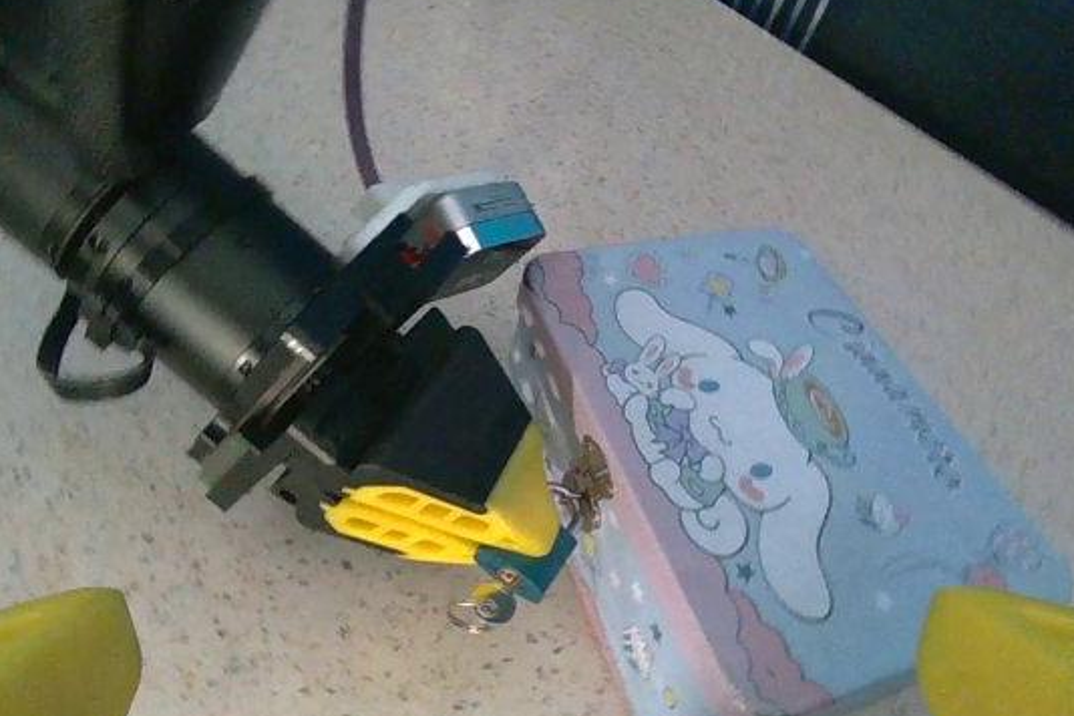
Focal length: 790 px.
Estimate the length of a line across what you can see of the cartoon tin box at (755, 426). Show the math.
Physical span ≈ 17.5 cm
Opposite edges: (674, 241), (875, 698)
Span in pixels = √((875 − 674)² + (698 − 241)²) = 499 px
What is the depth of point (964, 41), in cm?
55.4
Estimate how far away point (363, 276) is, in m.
0.210
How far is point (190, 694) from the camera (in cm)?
24.8
